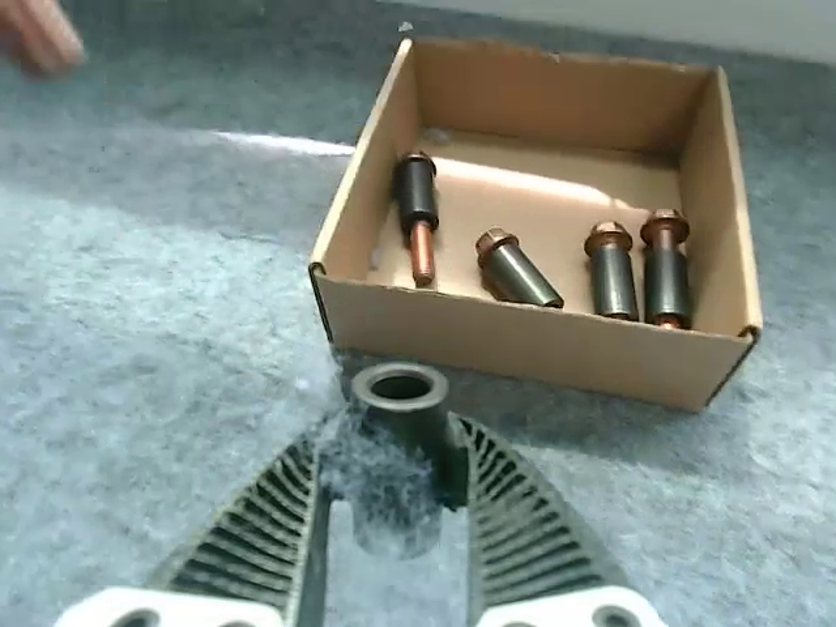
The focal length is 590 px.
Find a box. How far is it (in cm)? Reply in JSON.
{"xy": [553, 144], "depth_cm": 31.8}
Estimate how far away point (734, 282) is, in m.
0.20
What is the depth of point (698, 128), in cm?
28.4
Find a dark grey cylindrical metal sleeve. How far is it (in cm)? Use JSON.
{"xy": [614, 286], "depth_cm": 24.0}
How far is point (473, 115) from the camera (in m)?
0.31
